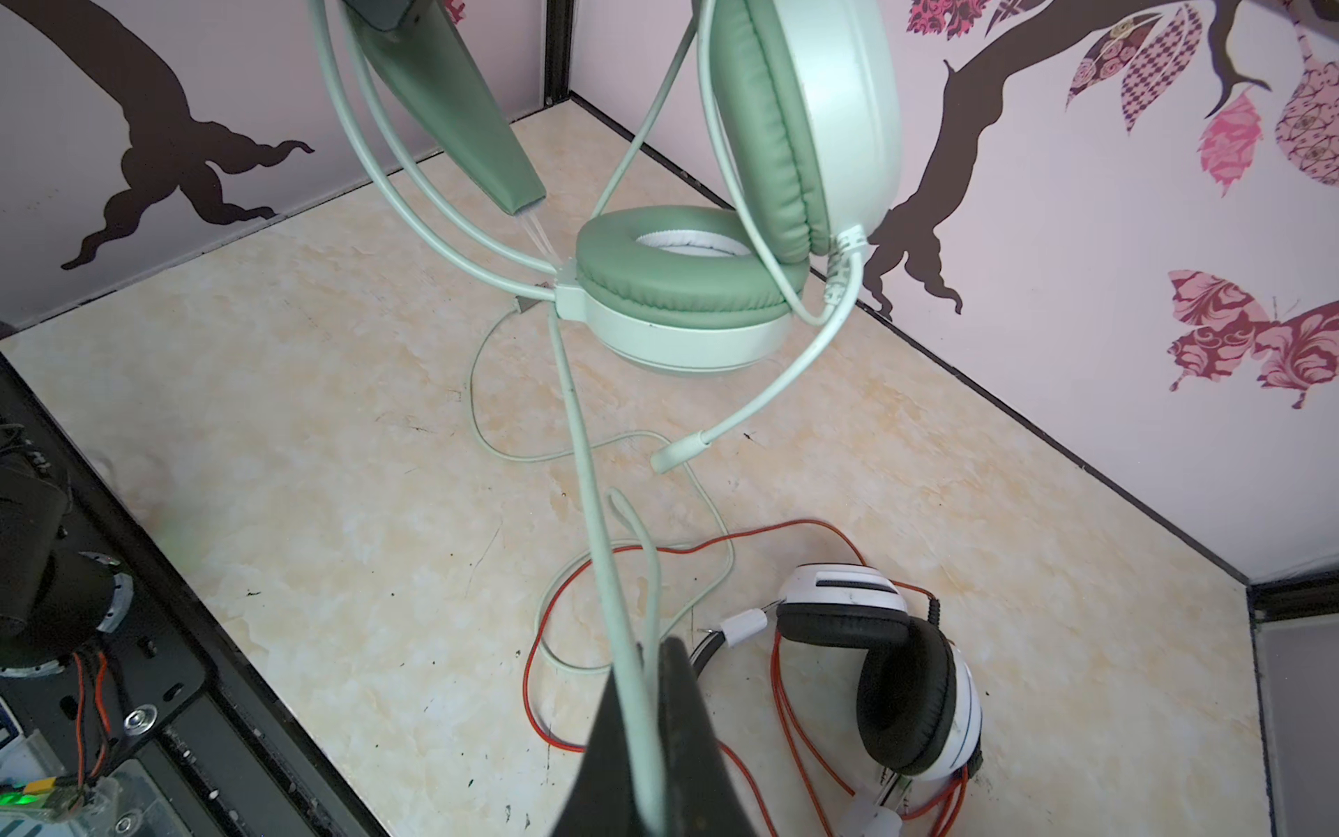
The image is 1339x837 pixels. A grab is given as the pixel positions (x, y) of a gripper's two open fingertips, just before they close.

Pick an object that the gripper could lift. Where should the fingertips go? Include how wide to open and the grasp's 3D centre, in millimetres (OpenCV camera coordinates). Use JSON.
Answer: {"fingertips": [[707, 612], [734, 665]], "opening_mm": 40, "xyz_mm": [56, 179, 371]}

